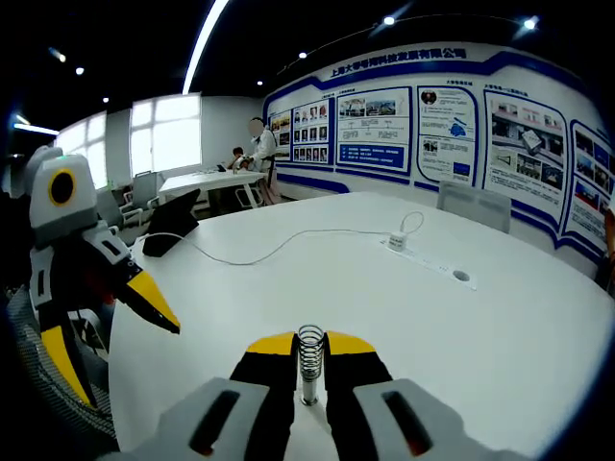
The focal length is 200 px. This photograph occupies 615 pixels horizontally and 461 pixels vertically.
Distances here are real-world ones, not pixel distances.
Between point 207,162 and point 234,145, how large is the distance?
0.755 metres

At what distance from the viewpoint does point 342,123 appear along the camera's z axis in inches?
98.55

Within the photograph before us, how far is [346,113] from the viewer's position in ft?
7.871

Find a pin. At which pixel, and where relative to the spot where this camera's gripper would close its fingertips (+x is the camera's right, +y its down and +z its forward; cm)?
(307,394), offset (-0.7, 7.2, 1.0)

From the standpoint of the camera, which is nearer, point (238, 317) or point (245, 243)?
point (238, 317)

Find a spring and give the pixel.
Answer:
(309, 358)

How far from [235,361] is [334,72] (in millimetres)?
3403

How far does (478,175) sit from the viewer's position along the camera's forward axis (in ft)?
4.490

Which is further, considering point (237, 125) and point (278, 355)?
point (237, 125)

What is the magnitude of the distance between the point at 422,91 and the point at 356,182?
151.4 centimetres

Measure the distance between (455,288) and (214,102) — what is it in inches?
198.04

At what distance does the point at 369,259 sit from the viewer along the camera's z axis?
0.404 meters

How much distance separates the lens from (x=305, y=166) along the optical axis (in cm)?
342.8

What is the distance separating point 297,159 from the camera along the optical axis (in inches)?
139.38

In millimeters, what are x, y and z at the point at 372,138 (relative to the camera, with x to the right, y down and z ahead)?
(758, -1230, 2221)

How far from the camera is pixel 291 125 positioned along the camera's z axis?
3415mm

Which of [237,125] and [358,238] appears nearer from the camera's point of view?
[358,238]

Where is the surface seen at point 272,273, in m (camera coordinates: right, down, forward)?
(-0.070, 0.064, 0.358)

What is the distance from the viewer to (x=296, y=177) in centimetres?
371.0
